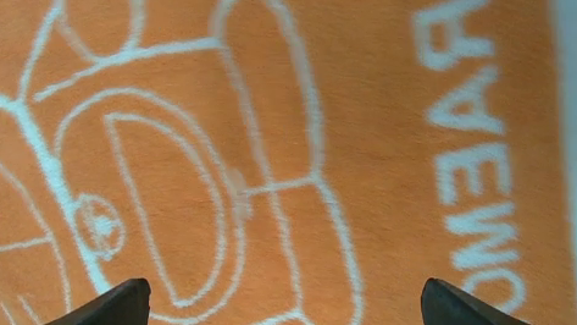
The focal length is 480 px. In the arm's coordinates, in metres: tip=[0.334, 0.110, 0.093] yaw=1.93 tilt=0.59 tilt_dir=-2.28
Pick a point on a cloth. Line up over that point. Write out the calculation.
Cloth: pixel (289, 125)
Spot straight below the gripper: (338, 212)
Offset right in the image ≈ -0.023 m
Offset up in the image ≈ 0.039 m
Image right, in the arm's axes = (cos(yaw), sin(yaw)) = (cos(1.93), sin(1.93)) = (-0.352, 0.936)
Image up, in the arm's axes = (-sin(yaw), cos(yaw)) = (-0.936, -0.352)
Move = offset right × image right + offset up × image up = -0.023 × (-0.352, 0.936) + 0.039 × (-0.936, -0.352) = (-0.028, -0.035) m
New position = tip + move = (0.334, 0.110) + (-0.028, -0.035) = (0.306, 0.075) m
Length of the move = √((-0.028)² + (-0.035)²) = 0.045 m
Lined up before moving (within 0.02 m)? 0.045 ≥ 0.02, so no
